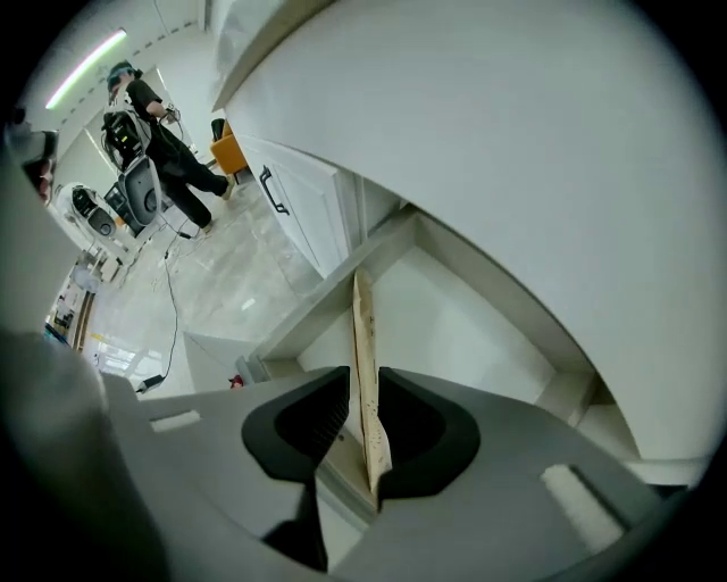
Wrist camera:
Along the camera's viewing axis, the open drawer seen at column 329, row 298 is 156 millimeters out.
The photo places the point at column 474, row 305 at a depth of 162 millimeters.
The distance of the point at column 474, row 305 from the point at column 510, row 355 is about 66 millimeters.
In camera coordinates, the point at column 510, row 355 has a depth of 138 millimeters.
